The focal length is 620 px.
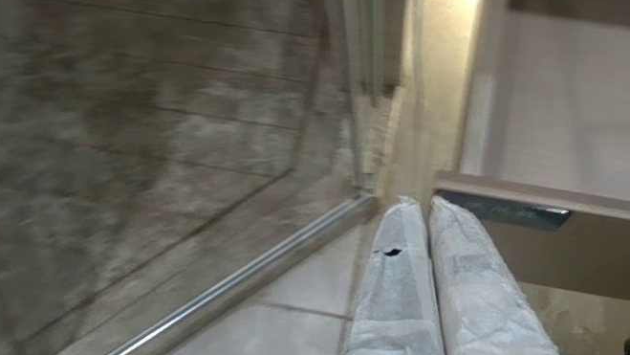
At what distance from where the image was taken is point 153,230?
912 millimetres

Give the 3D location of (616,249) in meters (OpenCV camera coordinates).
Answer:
(0.240, 0.057, 0.475)

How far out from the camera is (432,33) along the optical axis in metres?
1.022

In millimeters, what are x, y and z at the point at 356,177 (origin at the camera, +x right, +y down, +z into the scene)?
(55, 3, 847)

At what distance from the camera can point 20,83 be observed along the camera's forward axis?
1.023 metres

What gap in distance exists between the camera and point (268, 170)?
935 millimetres

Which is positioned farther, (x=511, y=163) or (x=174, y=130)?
(x=174, y=130)

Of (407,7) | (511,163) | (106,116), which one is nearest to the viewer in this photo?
(511,163)

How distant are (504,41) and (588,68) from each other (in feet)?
0.319

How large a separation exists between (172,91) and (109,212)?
21.0 centimetres

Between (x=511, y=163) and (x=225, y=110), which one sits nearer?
(x=511, y=163)

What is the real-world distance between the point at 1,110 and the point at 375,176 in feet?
1.900

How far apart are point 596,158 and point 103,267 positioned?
2.182 ft

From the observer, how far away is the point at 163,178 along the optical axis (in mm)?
940

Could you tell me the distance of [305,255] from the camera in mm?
894

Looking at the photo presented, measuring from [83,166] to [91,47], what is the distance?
0.202m

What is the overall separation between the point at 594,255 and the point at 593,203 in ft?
0.331

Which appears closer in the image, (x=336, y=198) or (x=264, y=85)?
(x=336, y=198)

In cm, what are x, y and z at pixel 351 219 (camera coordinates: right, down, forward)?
(5.2, 6.3, 89.6)

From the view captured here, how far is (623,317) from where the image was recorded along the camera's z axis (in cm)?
82.3

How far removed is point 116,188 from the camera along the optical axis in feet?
3.083

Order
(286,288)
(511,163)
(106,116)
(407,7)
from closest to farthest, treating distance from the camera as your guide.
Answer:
(511,163), (407,7), (286,288), (106,116)

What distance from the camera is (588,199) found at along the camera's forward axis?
41.9 cm
